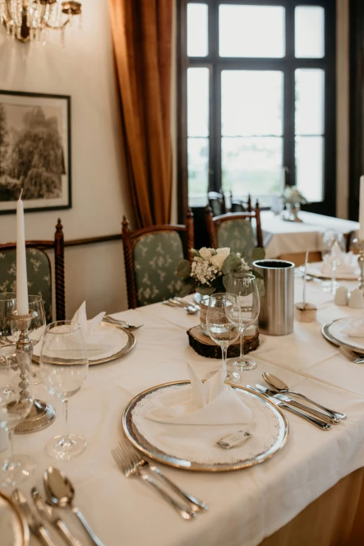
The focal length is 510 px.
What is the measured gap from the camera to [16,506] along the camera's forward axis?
0.76m

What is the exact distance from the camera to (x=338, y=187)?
5.32 m

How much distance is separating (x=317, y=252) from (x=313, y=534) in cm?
290

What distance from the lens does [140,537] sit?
0.73m

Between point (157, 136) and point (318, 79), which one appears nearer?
point (157, 136)

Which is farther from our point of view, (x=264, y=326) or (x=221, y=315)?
(x=264, y=326)

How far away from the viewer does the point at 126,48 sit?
3.04 m

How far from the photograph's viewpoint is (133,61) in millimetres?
3100

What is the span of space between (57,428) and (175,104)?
2.81 m

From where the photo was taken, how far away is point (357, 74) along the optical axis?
5.06 meters

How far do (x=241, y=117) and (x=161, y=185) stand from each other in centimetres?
212

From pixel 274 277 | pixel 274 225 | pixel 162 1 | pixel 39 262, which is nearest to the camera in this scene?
pixel 274 277

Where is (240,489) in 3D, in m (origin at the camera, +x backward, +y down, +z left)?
(-0.84, 0.36, -0.10)

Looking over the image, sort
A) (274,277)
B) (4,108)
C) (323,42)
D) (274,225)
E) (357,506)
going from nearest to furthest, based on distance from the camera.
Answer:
1. (357,506)
2. (274,277)
3. (4,108)
4. (274,225)
5. (323,42)

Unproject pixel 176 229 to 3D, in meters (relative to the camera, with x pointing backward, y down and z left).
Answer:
(-2.61, -0.22, 0.03)

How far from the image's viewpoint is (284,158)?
518 centimetres

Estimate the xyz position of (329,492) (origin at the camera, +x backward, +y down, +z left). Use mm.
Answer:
(-1072, 465, -311)

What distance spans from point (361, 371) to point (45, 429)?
79 cm

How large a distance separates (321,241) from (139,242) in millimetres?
1746

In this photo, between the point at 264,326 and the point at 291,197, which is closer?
the point at 264,326

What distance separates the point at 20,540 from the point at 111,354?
0.74 m

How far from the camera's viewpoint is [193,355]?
147 centimetres

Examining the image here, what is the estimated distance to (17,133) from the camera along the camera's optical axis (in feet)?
8.87
